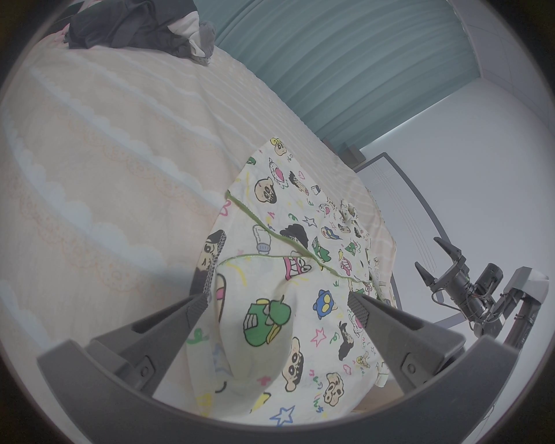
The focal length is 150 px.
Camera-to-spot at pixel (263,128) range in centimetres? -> 32.8
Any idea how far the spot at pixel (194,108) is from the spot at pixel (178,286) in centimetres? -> 23.1
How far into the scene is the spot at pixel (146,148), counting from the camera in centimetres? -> 10.2
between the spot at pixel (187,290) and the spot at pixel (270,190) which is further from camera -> spot at pixel (270,190)
